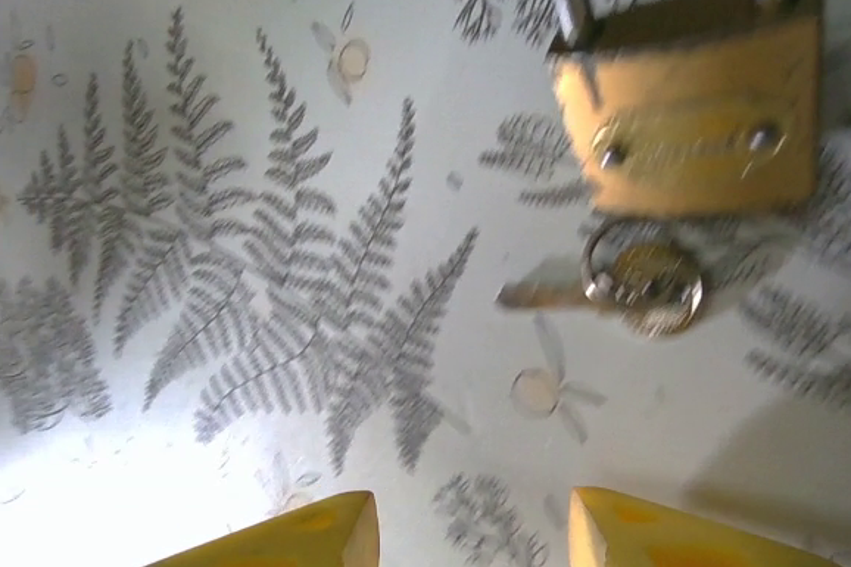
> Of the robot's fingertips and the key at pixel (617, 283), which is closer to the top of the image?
the key at pixel (617, 283)
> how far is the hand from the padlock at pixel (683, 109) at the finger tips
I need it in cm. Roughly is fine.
7
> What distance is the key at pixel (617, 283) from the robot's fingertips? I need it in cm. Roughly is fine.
4
